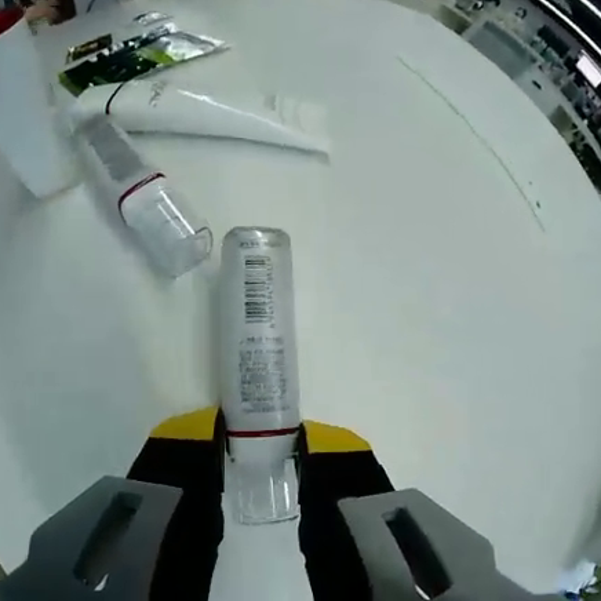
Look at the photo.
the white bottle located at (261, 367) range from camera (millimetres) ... 103
